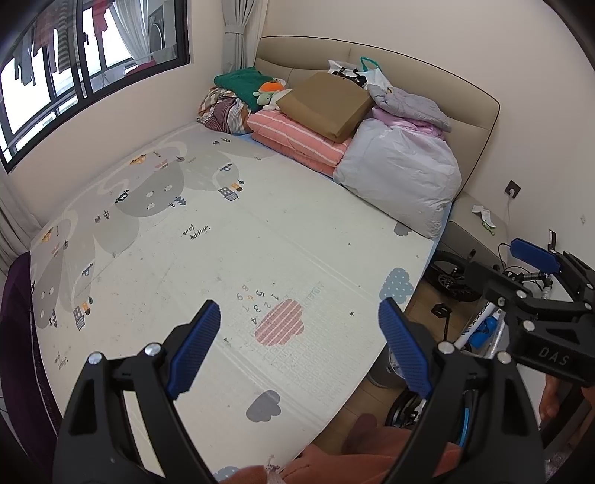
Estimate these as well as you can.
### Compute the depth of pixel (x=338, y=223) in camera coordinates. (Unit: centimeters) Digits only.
85.9

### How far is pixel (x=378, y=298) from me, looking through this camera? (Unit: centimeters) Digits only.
67.4

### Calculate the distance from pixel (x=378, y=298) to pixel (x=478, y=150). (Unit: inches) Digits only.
37.1

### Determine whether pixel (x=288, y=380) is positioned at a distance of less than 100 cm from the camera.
Yes.

